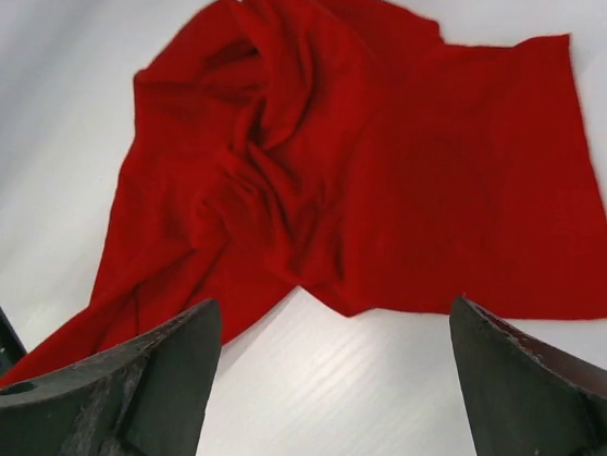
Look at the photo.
Relative to the jaws, the side-to-side position of the red t-shirt located at <359, 171> is 1 centimeter to the right.
Looking through the camera, the red t-shirt located at <359, 171> is about 27 centimeters away.
